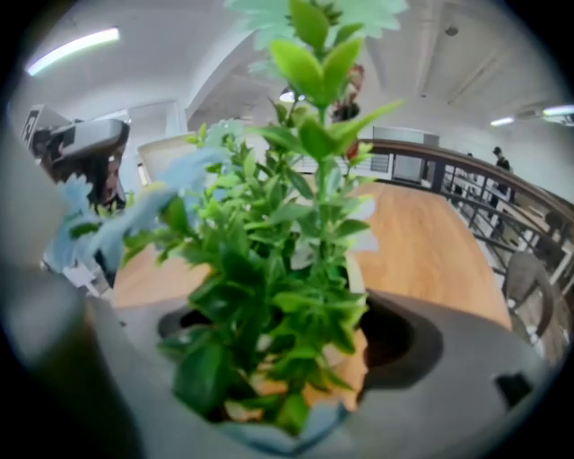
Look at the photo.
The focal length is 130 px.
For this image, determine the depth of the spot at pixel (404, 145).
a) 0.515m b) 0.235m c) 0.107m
a)
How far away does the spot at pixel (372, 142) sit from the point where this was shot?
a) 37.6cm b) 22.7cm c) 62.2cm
c)
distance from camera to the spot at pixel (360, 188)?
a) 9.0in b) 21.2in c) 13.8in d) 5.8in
b)
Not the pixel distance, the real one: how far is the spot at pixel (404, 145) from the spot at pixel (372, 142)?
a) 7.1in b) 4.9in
a)
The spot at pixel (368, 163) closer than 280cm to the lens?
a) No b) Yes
a)
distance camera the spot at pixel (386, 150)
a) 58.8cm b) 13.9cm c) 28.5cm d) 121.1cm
a)
